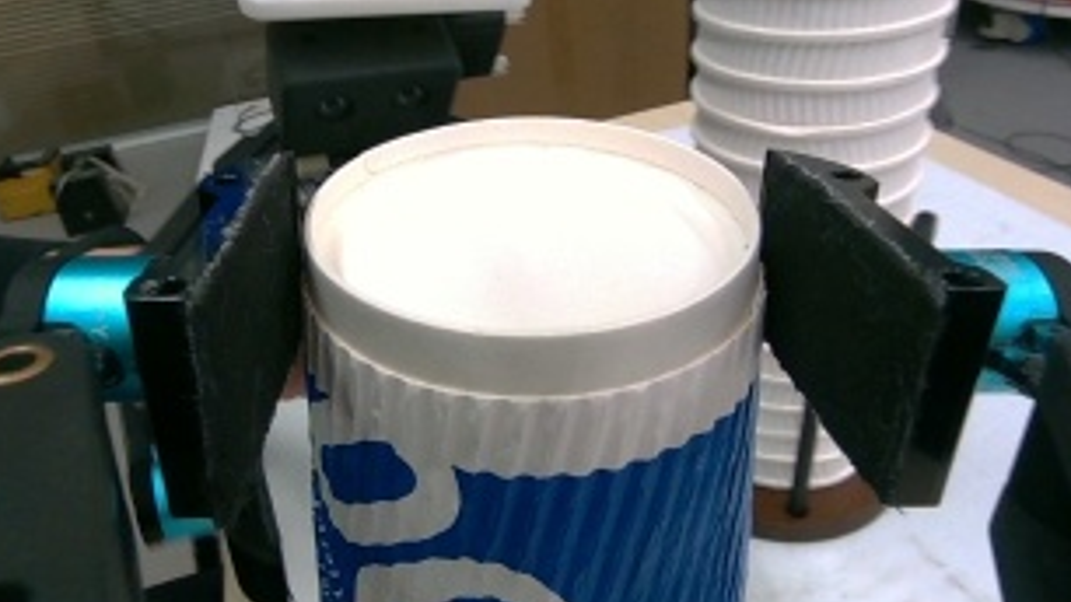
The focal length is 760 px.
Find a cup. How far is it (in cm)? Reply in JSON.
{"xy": [533, 407], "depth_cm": 7.7}
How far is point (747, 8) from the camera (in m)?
0.232
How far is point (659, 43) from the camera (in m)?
2.036
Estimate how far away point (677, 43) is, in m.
2.047
